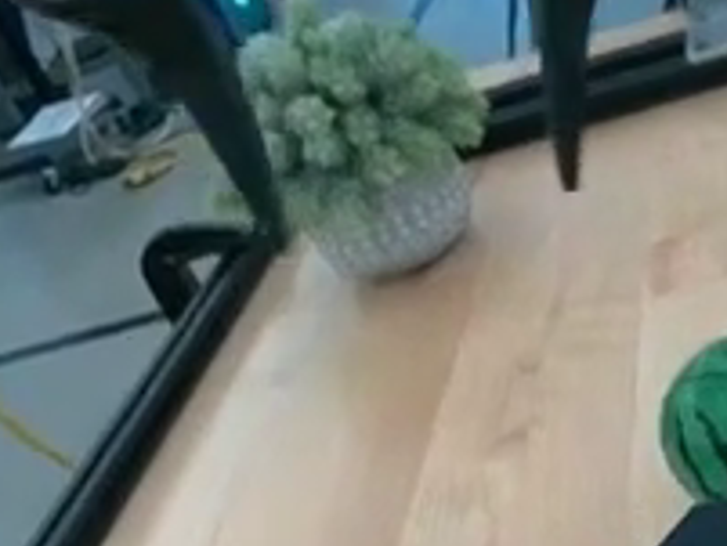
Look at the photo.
pixel <309, 164> z-depth (millimeters)	616
range to pixel <77, 135> (millimeters)	4730
deeper of pixel <16, 298> and pixel <602, 218>	pixel <16, 298>
pixel <150, 417> / pixel <77, 135> distance (millimeters)	4230
